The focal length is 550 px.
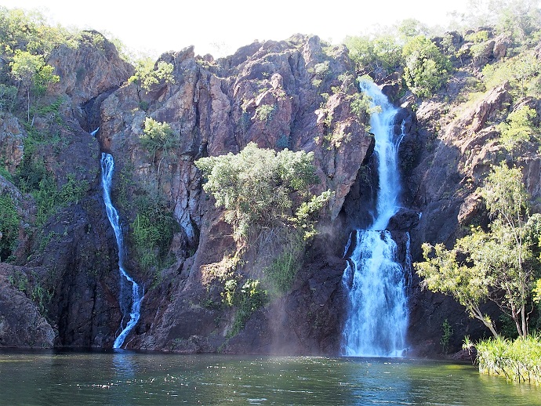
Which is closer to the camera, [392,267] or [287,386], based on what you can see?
[287,386]

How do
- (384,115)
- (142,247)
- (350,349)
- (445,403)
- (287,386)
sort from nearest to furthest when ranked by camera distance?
1. (445,403)
2. (287,386)
3. (350,349)
4. (142,247)
5. (384,115)

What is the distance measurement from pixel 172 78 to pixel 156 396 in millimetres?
45058

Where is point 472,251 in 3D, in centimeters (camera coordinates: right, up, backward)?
(1215, -290, -3312)

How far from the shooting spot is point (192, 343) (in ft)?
130

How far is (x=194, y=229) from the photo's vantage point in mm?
49750

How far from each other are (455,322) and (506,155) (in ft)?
46.4

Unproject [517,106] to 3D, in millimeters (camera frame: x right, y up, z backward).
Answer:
(21158, 8309, -47219)

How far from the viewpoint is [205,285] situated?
41.6m

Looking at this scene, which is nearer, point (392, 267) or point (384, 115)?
point (392, 267)

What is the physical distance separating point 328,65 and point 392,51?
39.3 ft

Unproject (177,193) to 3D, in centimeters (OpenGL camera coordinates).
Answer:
(-876, 92, -5191)

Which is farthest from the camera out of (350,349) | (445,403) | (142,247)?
(142,247)

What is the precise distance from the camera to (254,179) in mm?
42375

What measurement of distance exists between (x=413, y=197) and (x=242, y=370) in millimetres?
28060

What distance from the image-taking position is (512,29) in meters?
65.8

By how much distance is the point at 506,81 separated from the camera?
49844 mm

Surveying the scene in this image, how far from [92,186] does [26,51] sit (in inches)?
796

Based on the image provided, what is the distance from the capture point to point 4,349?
3466cm

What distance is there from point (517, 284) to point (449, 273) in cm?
364

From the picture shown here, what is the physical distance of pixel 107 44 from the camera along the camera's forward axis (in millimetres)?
63250

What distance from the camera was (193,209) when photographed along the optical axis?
50688 mm

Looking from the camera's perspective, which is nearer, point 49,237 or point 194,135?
point 49,237
